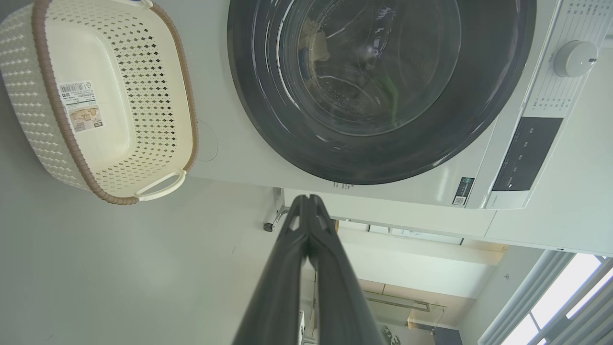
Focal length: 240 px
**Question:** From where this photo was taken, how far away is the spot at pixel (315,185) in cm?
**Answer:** 55

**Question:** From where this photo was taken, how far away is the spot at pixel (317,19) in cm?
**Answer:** 43

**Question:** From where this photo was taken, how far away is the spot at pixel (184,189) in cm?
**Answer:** 67

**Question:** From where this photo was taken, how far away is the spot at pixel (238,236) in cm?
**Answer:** 105

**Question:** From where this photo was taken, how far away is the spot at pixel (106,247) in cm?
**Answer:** 45

